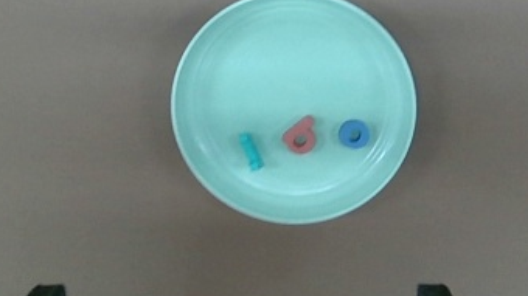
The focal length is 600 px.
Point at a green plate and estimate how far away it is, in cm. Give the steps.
Position in the image: (284, 56)
Opposite edges: (171, 106), (415, 106)
Size in the image = 415 - 171 = 244 px
True size ≈ 19.8 cm
Depth = focal length * true size / size in the image = 600 * 19.8 / 244 = 48.7 cm
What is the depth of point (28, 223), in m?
0.554
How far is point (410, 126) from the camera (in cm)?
48.6
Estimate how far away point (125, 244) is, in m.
0.553
